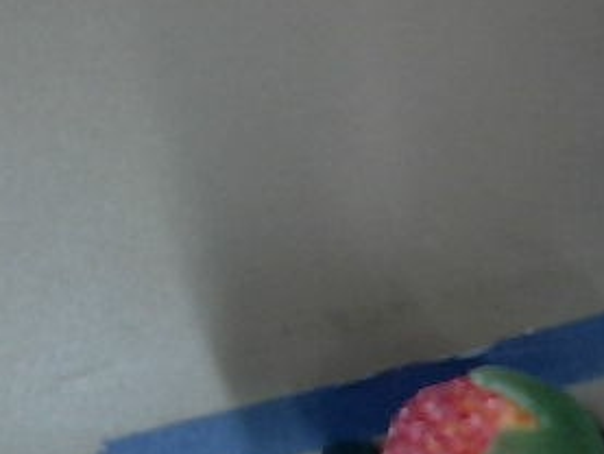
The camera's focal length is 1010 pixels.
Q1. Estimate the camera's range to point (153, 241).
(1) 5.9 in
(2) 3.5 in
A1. 1

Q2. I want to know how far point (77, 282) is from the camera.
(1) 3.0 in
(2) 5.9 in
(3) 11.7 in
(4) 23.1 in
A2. 2

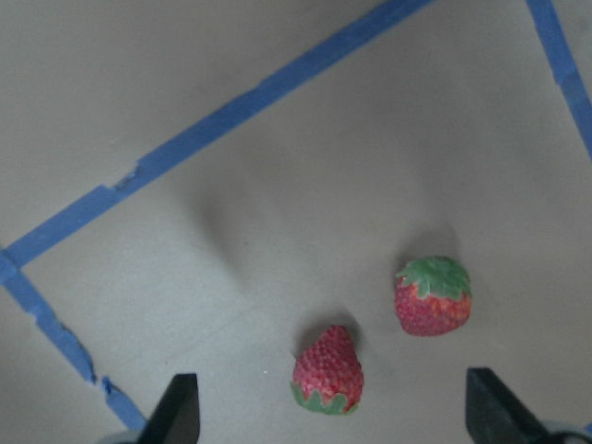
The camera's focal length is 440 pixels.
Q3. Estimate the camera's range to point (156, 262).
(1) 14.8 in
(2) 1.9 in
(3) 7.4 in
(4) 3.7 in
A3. 3

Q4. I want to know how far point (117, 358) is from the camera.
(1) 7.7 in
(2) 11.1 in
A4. 1

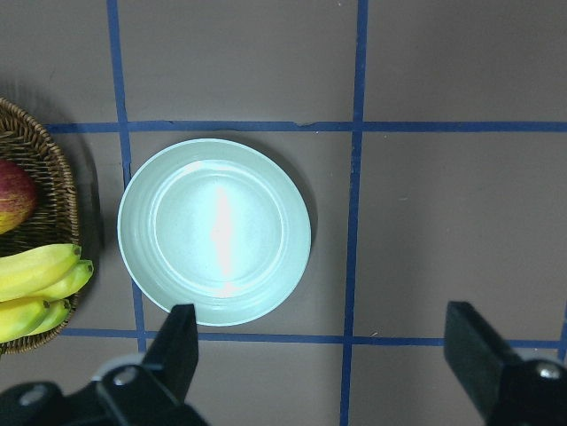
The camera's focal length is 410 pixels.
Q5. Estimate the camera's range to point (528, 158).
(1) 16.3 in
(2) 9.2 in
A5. 1

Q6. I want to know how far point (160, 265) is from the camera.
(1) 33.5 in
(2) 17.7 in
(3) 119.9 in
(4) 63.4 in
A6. 2

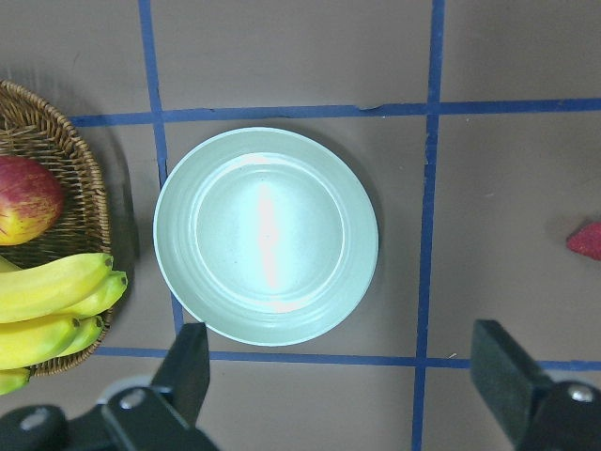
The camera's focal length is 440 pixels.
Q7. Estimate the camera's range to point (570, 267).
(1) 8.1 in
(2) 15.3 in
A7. 2

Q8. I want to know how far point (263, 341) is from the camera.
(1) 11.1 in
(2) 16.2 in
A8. 2

